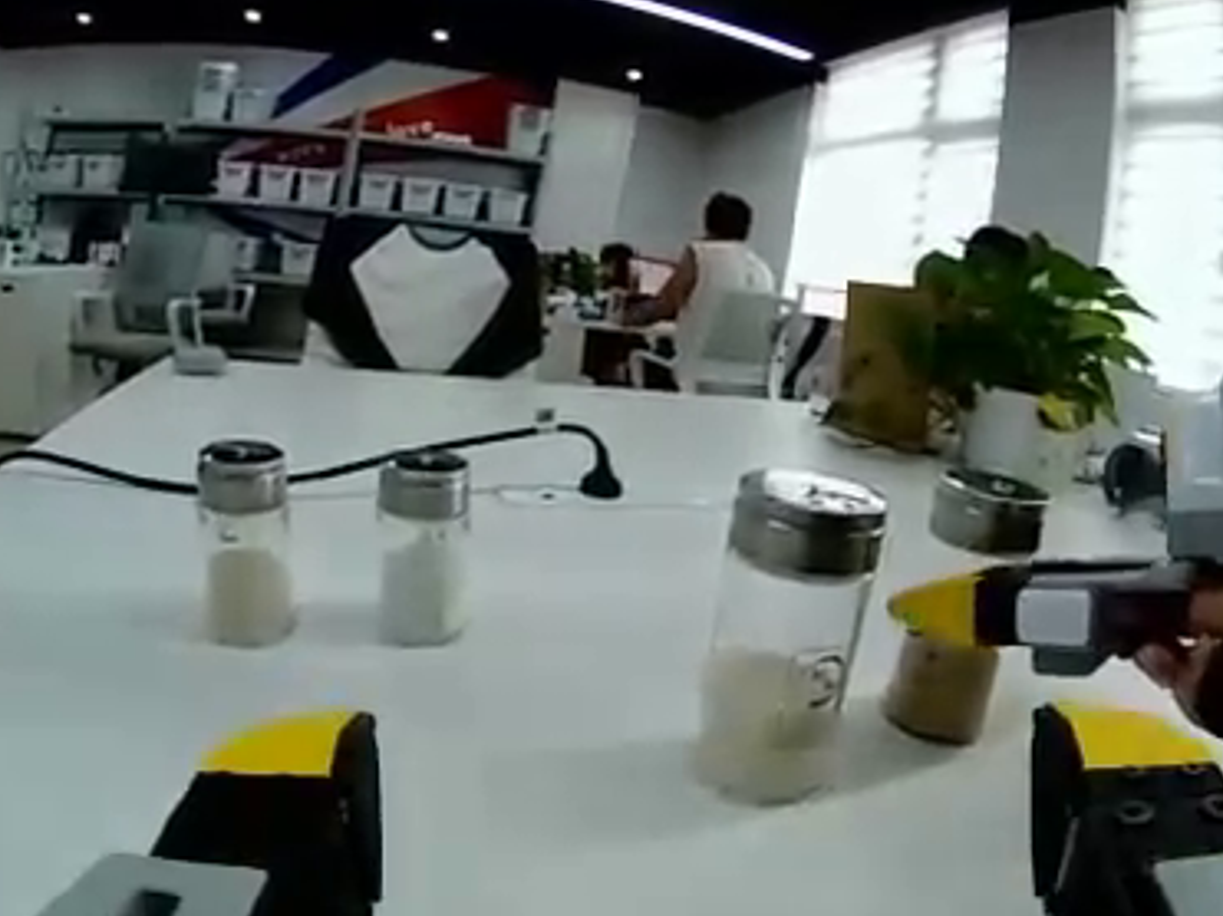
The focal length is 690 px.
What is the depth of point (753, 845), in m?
0.21
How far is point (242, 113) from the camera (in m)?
3.79
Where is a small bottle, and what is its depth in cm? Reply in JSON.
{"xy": [420, 495], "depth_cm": 28.7}
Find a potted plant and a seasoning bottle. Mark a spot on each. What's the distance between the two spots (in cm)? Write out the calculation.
Potted plant: pixel (1023, 324), depth: about 89.5 cm
Seasoning bottle: pixel (802, 545), depth: about 21.9 cm
Offset in the image plane: about 43.8 cm
Depth offset = 89.5 - 21.9 = 67.6 cm
Total distance = sqrt(offset in the image plane^2 + depth offset^2) = sqrt(43.8^2 + 67.6^2) = 80.5 cm
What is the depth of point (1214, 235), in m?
1.96
